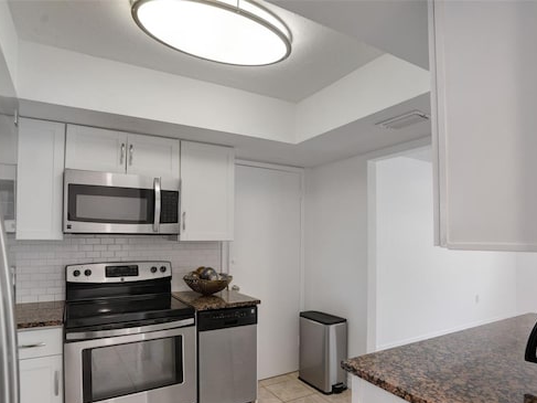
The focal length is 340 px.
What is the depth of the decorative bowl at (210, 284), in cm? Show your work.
Edges: (183, 279), (231, 280)
Real size ≈ 39.7 cm
Apparent size = √((231 − 183)² + (280 − 279)²) = 48 px
Distance = focal length × real size / apparent size = 340 × 39.7 / 48 = 281.2 cm
